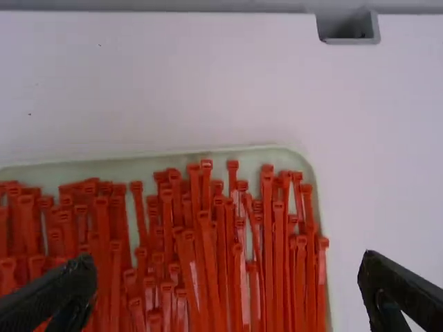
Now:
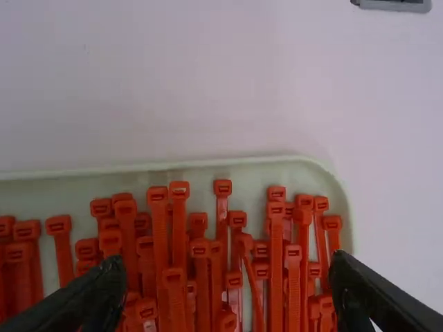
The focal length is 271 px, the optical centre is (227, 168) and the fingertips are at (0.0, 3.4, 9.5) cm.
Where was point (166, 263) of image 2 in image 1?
[199, 209]
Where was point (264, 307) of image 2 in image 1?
[260, 240]
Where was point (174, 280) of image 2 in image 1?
[204, 217]
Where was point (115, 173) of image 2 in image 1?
[166, 156]
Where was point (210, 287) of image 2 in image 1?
[225, 225]
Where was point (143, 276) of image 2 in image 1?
[185, 216]
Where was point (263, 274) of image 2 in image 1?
[259, 219]
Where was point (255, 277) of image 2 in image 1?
[254, 221]
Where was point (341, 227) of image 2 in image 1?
[312, 192]
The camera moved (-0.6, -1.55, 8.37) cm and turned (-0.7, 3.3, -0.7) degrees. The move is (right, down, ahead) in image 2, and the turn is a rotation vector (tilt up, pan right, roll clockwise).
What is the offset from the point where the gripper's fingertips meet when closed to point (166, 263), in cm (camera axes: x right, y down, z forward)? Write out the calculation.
Same point in image 1: (199, 209)
Lens distortion: small
With the camera's turn undone = (199, 209) rotated by (0.7, -3.3, 0.7) degrees = (183, 205)
Disparity in y = 205 − 263 = -58 px
Pixels from centre = 205 − 168 = 37 px
Depth = (focal length × move down − pixels from centre × move ahead) ÷ disparity = (271 × (-1.55) − 37 × 8.37) ÷ (-58) = (-420.05 − 309.69) ÷ (-58) = -729.74 ÷ (-58) = 12.6 cm
Right of the camera = (x − centre x) × depth ÷ focal length = (166 − 227) × 12.6 ÷ 271 = -2.8 cm
Down from the camera = (y − centre y) × depth ÷ focal length = (263 − 168) × 12.6 ÷ 271 = 4.4 cm
From the fingertips = (right, down, depth) − fingertips = (-2.8, 4.4, 12.6) − (0.0, 3.4, 9.5) = (-2.8, 1.0, 3.1) cm
If I closed now, would that point be between the fingertips? no
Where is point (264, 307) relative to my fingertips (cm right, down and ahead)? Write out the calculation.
Same point in image 1: (260, 240)
Lens distortion: small
With the camera's turn undone = (260, 240) rotated by (0.7, -3.3, 0.7) degrees = (243, 236)
Disparity in y = 236 − 307 = -71 px
Pixels from centre = 236 − 168 = 68 px
Depth = (focal length × move down − pixels from centre × move ahead) ÷ disparity = (271 × (-1.55) − 68 × 8.37) ÷ (-71) = (-420.05 − 569.16) ÷ (-71) = -989.21 ÷ (-71) = 13.9 cm
Right of the camera = (x − centre x) × depth ÷ focal length = (264 − 227) × 13.9 ÷ 271 = 1.9 cm
Down from the camera = (y − centre y) × depth ÷ focal length = (307 − 168) × 13.9 ÷ 271 = 7.1 cm
From the fingertips = (right, down, depth) − fingertips = (1.9, 7.1, 13.9) − (0.0, 3.4, 9.5) = (1.9, 3.7, 4.4) cm
If I closed now, would that point be between the fingertips? no
